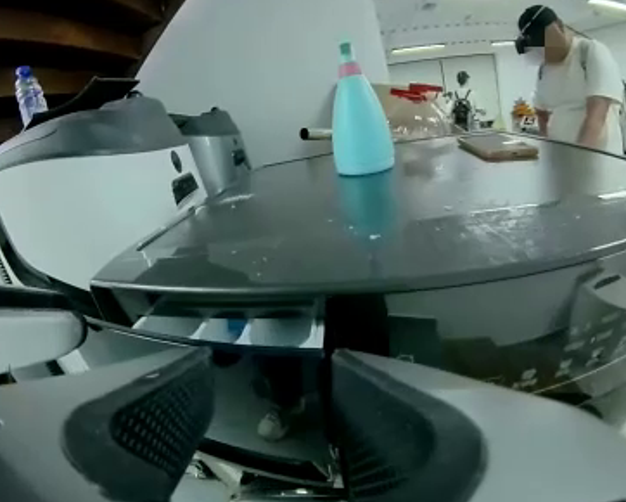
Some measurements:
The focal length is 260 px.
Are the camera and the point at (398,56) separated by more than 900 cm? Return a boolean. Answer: False
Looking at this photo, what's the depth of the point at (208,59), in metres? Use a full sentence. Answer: The depth of the point at (208,59) is 1.199 m.
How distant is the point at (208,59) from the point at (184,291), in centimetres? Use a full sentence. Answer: The direct distance between the point at (184,291) and the point at (208,59) works out to 164.2 cm.
